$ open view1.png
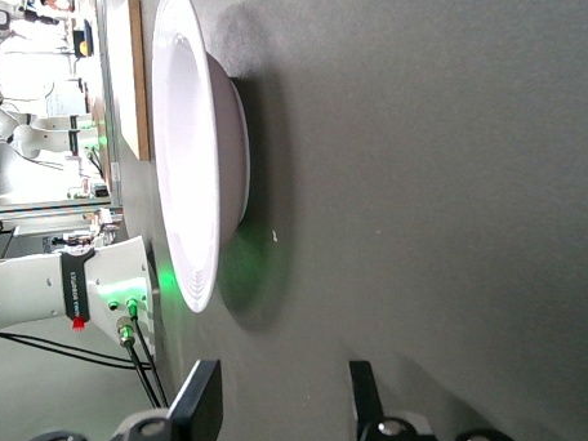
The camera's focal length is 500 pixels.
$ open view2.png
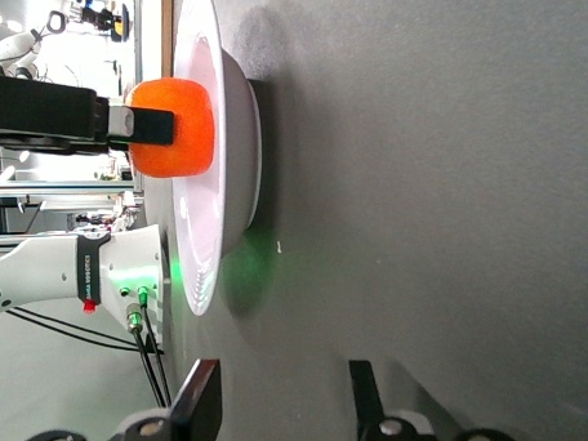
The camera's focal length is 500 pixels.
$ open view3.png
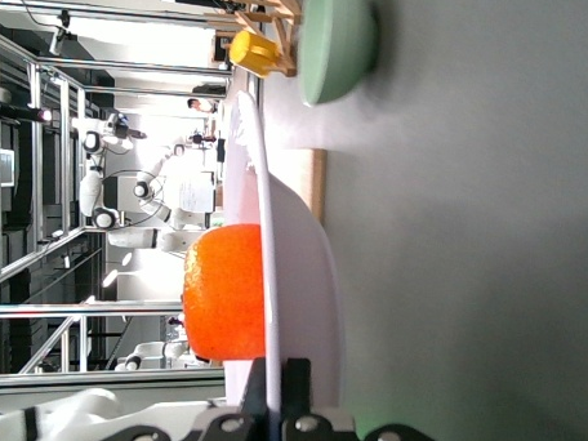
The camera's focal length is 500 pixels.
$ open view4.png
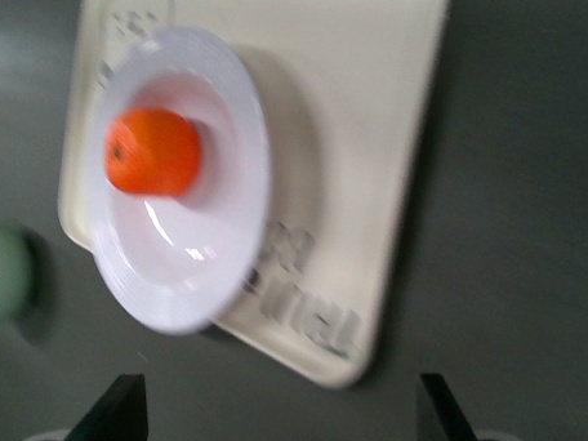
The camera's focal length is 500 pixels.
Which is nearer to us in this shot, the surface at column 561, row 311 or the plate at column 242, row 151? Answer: the surface at column 561, row 311
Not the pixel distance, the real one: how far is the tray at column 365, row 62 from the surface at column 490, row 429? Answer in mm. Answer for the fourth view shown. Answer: 213 mm
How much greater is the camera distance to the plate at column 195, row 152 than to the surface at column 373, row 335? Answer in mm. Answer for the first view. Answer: 206 mm
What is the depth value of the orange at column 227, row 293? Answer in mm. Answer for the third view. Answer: 213 mm
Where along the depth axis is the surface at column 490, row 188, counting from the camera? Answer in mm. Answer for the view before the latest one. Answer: 281 mm
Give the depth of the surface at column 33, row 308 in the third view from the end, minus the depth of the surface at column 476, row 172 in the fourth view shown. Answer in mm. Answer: 730 mm
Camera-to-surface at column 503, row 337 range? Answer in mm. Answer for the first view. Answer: 132 mm
